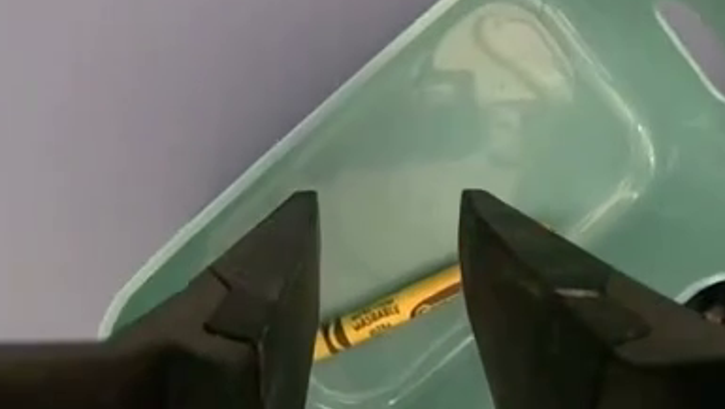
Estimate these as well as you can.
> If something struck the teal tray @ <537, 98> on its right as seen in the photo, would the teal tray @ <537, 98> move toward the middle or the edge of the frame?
The middle
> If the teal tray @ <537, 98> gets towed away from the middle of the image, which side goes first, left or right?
Right
